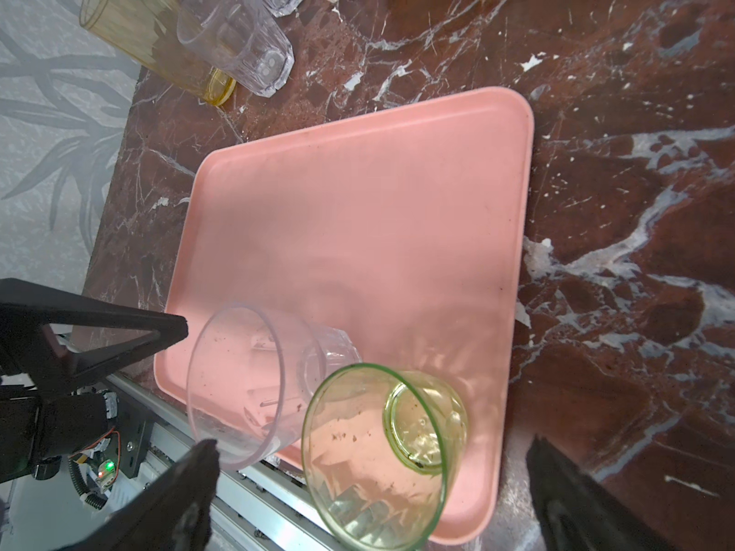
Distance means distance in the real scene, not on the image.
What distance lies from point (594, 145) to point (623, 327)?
10.1 cm

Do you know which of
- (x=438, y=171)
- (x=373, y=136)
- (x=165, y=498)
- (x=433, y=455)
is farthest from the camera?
(x=373, y=136)

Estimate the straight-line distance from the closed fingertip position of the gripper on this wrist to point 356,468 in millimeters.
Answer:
92

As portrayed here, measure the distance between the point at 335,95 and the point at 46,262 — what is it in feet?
2.125

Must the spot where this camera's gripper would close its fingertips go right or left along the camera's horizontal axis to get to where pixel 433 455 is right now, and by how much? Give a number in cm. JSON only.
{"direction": "right", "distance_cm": 4.2}

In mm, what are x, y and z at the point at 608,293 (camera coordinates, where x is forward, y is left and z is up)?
(169, -131, -9)

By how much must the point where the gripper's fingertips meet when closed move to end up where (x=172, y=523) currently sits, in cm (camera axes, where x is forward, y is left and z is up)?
(-2.1, 4.5, -0.3)

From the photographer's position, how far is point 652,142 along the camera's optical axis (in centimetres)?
17.1

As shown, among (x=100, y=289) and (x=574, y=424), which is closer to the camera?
(x=574, y=424)

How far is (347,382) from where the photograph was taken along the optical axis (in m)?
0.160

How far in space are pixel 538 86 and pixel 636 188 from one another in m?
0.089

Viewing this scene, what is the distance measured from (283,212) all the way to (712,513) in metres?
0.336

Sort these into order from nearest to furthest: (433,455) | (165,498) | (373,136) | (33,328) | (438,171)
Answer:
(165,498) → (33,328) → (433,455) → (438,171) → (373,136)

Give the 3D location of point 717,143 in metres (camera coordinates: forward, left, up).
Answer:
(0.157, -0.177, 0.062)

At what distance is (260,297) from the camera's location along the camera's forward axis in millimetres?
308

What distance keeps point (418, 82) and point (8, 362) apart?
0.310 meters

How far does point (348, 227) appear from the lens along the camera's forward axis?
0.876ft

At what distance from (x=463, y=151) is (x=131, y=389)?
18.62 inches

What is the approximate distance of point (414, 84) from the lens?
263 millimetres

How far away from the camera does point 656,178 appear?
0.167 metres

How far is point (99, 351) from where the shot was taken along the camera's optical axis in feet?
0.587

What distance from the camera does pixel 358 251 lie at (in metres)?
0.257

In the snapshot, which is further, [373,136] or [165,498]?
[373,136]

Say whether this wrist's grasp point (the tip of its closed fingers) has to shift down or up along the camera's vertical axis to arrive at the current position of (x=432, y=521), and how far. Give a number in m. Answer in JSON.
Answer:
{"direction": "down", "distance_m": 0.038}

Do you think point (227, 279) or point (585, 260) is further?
point (227, 279)

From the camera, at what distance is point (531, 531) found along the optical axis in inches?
6.56

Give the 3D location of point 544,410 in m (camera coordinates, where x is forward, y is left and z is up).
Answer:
(0.174, -0.099, -0.071)
